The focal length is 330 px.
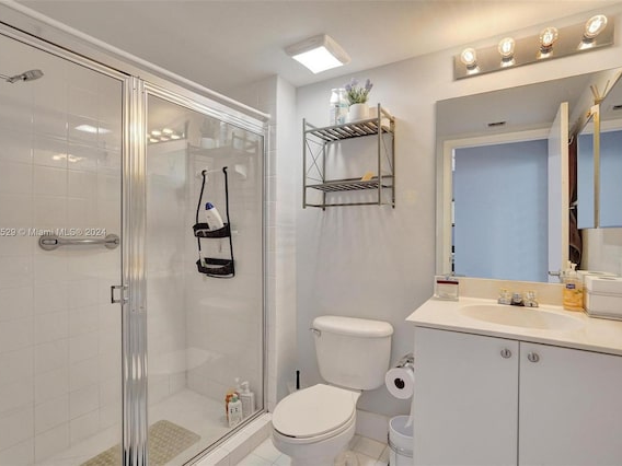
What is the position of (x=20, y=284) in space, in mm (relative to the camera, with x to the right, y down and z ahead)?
(-1292, 232, 1502)

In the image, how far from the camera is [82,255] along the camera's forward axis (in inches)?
63.2

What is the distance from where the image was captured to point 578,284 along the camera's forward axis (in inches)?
57.1

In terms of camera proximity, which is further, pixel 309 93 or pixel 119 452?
pixel 309 93

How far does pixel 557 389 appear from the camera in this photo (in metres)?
1.09

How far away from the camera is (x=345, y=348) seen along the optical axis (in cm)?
186

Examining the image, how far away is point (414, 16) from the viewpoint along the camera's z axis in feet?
5.01

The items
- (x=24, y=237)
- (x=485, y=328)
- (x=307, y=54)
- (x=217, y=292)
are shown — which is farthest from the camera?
(x=217, y=292)

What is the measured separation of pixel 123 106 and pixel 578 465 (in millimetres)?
2179

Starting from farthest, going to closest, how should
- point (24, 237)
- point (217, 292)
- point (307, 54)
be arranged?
point (217, 292) → point (307, 54) → point (24, 237)

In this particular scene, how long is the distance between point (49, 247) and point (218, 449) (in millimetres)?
1313

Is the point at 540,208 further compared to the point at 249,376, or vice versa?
the point at 249,376

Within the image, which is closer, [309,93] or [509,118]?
[509,118]

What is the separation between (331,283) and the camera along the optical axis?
7.00 ft

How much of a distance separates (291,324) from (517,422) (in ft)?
4.58

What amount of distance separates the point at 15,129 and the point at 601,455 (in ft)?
8.15

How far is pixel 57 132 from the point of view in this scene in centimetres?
156

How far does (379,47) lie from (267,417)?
226cm

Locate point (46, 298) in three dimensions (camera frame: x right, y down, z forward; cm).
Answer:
(-122, 30, 156)

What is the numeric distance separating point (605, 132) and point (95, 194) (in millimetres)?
2194

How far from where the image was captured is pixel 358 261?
204cm

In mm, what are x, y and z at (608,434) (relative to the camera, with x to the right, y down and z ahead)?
(924, 628, 1020)

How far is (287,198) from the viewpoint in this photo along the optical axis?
2233 millimetres
